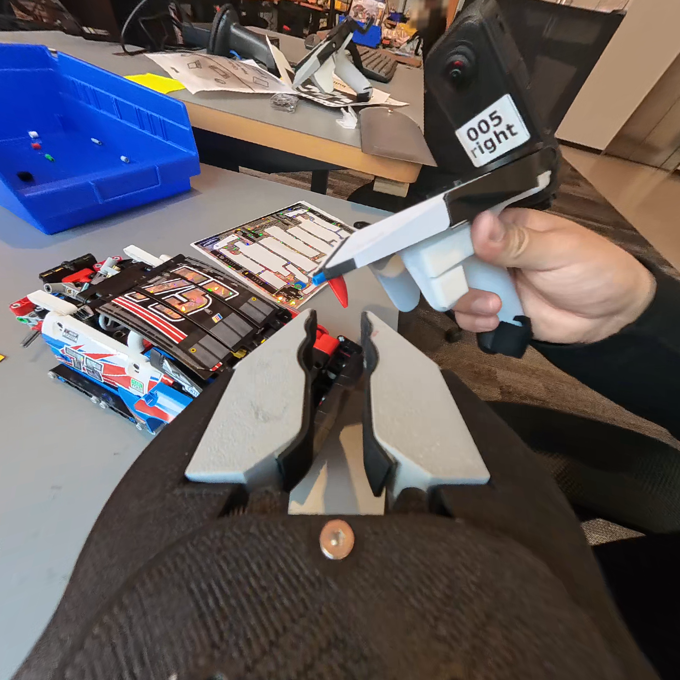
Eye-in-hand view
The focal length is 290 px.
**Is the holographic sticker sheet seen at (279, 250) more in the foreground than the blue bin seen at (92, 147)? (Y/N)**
Y

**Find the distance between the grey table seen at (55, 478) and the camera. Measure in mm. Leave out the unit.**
173

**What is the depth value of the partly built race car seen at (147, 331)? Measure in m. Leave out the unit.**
0.168

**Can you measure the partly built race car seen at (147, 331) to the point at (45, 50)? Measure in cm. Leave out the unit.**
57.2

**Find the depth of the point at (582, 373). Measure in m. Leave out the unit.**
0.218

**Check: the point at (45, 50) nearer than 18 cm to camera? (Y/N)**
N

